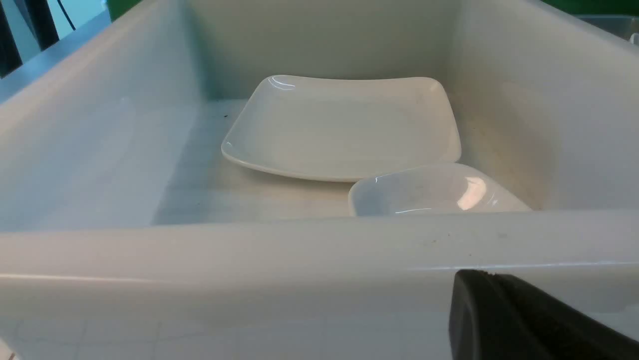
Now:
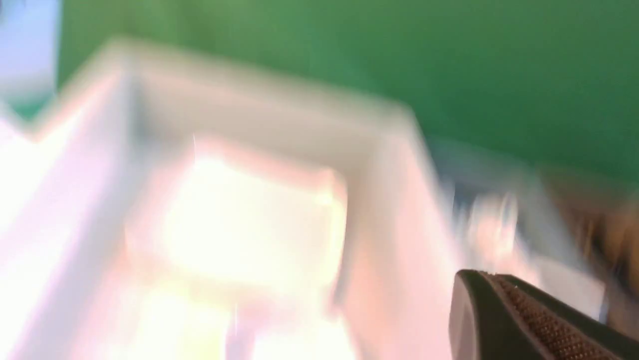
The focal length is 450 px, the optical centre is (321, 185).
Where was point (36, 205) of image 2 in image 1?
[110, 79]
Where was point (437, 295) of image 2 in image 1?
[586, 61]
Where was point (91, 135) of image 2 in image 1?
[155, 43]
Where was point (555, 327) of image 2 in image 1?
on the gripper
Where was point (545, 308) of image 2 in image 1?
on the gripper
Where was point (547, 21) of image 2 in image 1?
out of view
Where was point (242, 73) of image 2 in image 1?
out of view
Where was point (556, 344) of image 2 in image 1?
on the gripper
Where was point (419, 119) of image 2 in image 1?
out of view
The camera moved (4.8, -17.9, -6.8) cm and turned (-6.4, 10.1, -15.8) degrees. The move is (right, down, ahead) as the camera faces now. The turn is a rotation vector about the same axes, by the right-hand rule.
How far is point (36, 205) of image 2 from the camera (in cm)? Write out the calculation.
Match in image 1: (110, 79)
Lens distortion: small
Corrected for the turn = (110, 79) rotated by (6.4, -10.1, 15.8) degrees = (44, -64)
Disparity in y = -64 - 205 = -269 px
Pixels from centre = -64 - 185 = -249 px
Depth = (focal length × move down - pixels from centre × move ahead) / disparity = (450 × (-17.9) - (-249) × (-6.8)) / (-269) = (-8055 - 1693.2) / (-269) = -9748.2 / (-269) = 36.2 cm
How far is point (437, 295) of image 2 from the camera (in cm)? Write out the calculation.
Match in image 1: (586, 61)
Lens distortion: small
Corrected for the turn = (586, 61) rotated by (6.4, -10.1, 15.8) degrees = (523, 82)
Disparity in y = 82 - 295 = -213 px
Pixels from centre = 82 - 185 = -103 px
Depth = (focal length × move down - pixels from centre × move ahead) / disparity = (450 × (-17.9) - (-103) × (-6.8)) / (-213) = (-8055 - 700.4) / (-213) = -8755.4 / (-213) = 41.1 cm
